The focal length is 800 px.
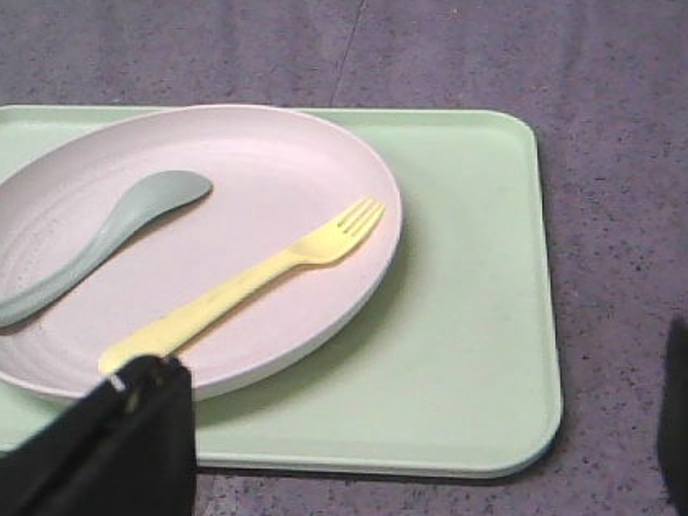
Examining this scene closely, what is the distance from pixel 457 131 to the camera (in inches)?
20.23

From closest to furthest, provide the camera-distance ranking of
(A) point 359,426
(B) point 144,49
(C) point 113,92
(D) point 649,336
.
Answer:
1. (A) point 359,426
2. (D) point 649,336
3. (C) point 113,92
4. (B) point 144,49

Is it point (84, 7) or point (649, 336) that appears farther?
point (84, 7)

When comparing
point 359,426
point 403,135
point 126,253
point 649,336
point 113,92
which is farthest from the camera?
point 113,92

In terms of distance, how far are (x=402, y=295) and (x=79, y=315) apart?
0.160m

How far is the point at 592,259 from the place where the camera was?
418 mm

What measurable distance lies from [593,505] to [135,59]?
485 mm

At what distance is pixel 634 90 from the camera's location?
543 mm

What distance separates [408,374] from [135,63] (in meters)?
0.385

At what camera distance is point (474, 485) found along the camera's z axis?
32.6cm

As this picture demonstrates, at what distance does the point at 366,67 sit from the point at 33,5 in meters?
0.330

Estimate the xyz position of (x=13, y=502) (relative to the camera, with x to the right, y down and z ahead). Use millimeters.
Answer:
(-31, 23, 81)

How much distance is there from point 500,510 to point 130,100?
404 mm

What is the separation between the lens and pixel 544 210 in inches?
17.77

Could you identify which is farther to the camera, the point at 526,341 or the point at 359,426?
the point at 526,341

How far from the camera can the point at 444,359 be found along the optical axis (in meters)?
0.373

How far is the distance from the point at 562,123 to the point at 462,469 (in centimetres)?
27.7

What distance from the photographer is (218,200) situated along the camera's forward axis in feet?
1.559

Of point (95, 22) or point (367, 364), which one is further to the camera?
point (95, 22)

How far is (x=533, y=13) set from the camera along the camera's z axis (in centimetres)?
64.8

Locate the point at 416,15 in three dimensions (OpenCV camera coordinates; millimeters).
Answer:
(61, -204, 665)

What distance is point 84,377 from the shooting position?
0.387 meters

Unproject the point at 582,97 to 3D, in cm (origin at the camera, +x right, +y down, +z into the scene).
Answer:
(16.5, -11.1, 54.3)
